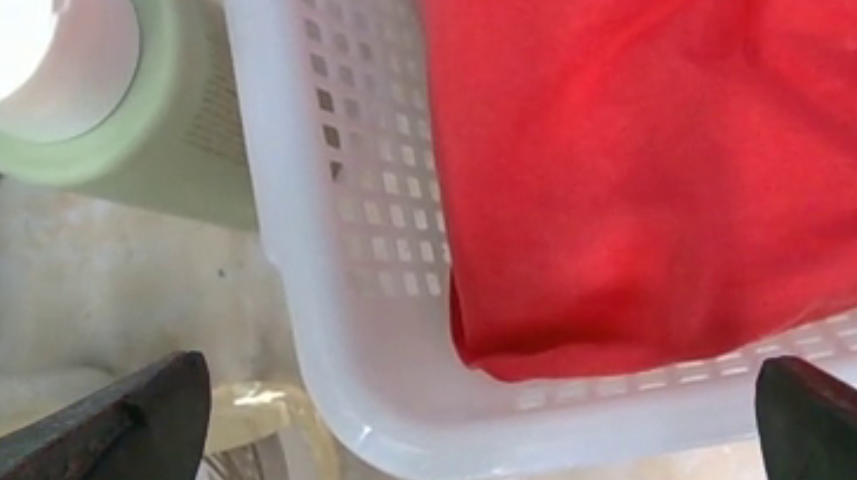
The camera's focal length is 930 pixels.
Q1. do i go right to grab the pale bottle located at x=60, y=69?
A1. No.

Q2. Forward gap along the gripper's pointing direction between gripper tips and the pale bottle located at x=60, y=69? Measure in centimeters.
A2. 8.0 cm.

